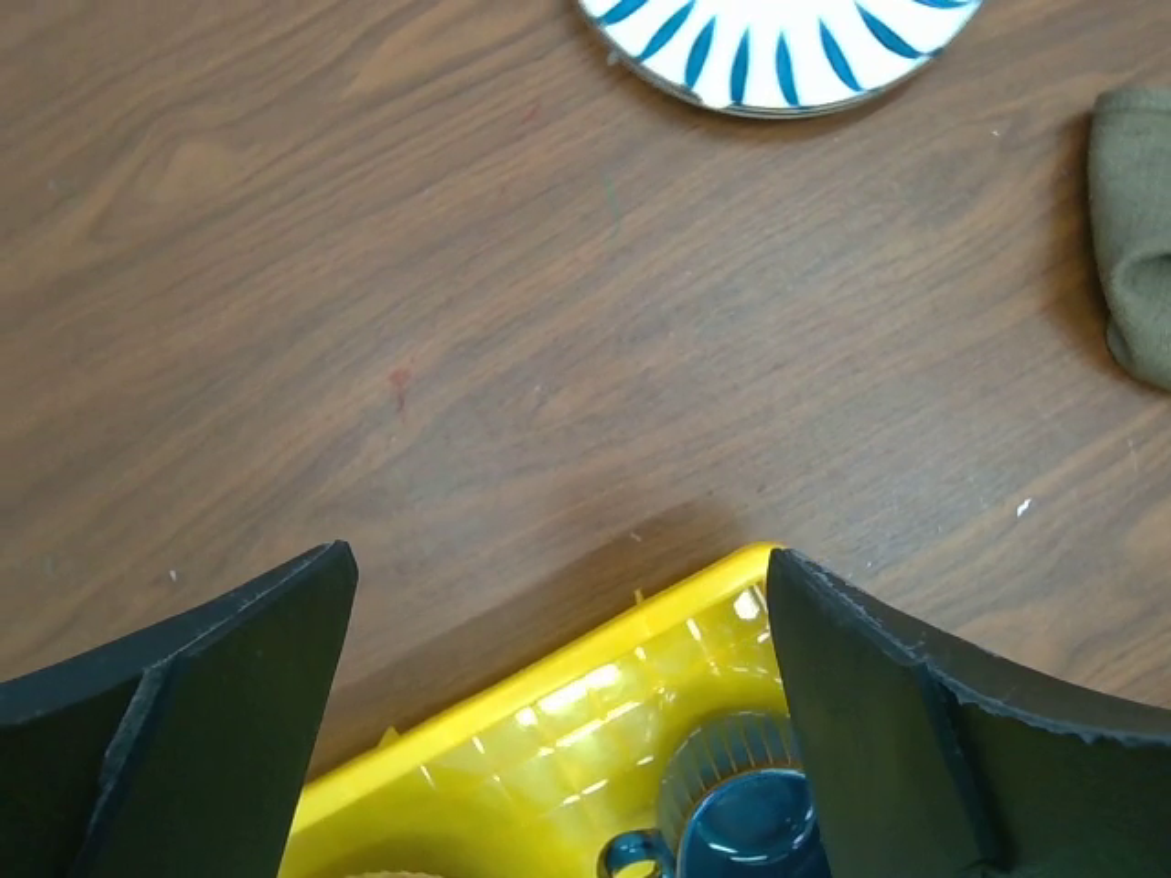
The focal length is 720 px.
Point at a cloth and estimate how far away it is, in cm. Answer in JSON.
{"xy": [1131, 117], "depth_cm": 31.2}
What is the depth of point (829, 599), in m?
0.112
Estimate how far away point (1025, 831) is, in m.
0.062
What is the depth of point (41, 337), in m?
0.326
